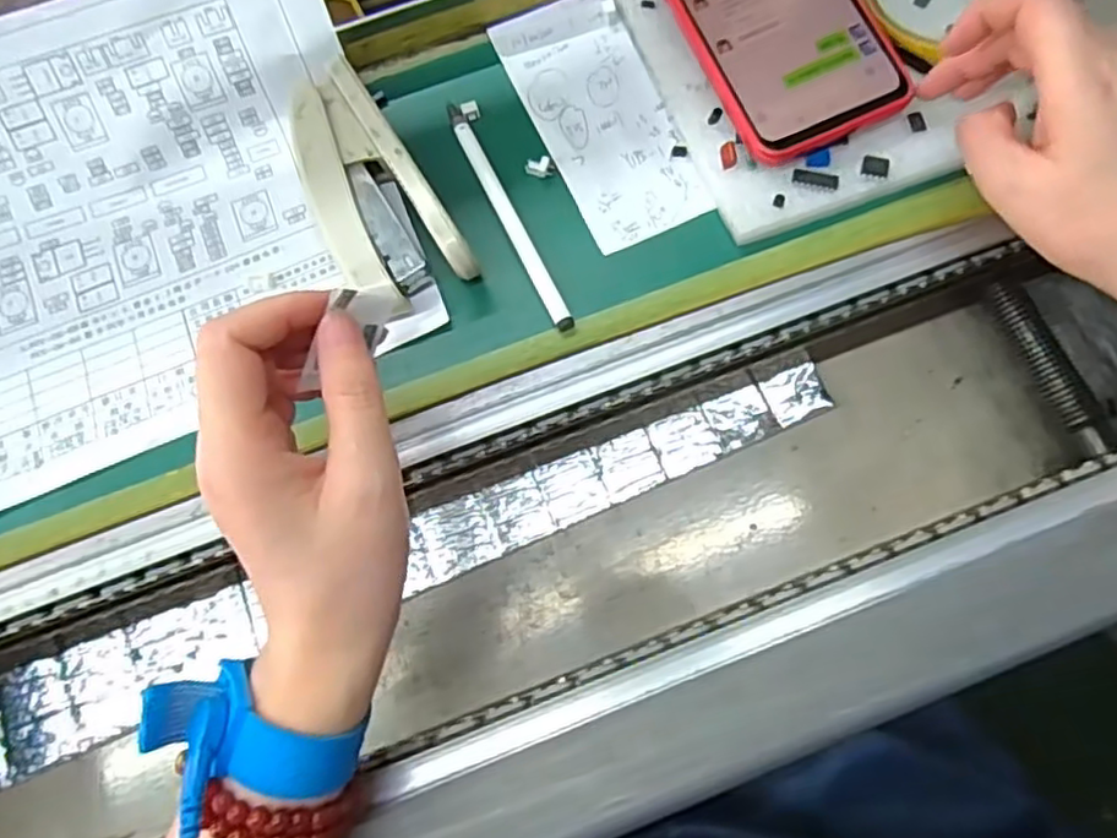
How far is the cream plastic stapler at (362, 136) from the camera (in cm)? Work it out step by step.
Edges: (331, 61), (472, 281)
True size parallel to the image plane ~ 11.4 cm
Apparent size = sqrt((472 - 331)**2 + (281 - 61)**2) = 261 px
Focal length ~ 770 px
Depth = focal length * true size / apparent size = 770 * 11.4 / 261 = 33.6 cm
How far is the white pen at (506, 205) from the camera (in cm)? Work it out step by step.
Edges: (458, 104), (562, 332)
True size parallel to the image plane ~ 11.2 cm
Apparent size = sqrt((562 - 458)**2 + (332 - 104)**2) = 251 px
Depth = focal length * true size / apparent size = 770 * 11.2 / 251 = 34.4 cm
